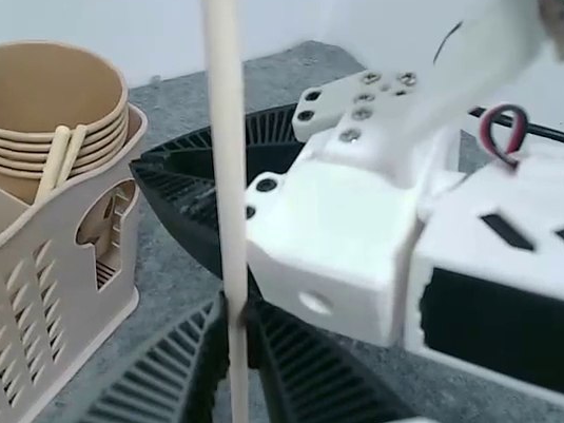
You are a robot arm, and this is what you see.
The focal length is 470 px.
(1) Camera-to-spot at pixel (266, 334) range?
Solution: About 109 millimetres.
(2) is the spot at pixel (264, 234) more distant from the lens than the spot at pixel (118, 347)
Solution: Nope.
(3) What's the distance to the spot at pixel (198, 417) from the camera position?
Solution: About 95 millimetres.
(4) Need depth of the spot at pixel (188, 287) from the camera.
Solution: About 456 millimetres.
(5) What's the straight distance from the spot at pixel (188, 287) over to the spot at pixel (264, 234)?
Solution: About 338 millimetres.
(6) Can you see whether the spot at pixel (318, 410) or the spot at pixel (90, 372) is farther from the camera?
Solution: The spot at pixel (90, 372).
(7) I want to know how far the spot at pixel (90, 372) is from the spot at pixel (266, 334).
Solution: About 334 millimetres.
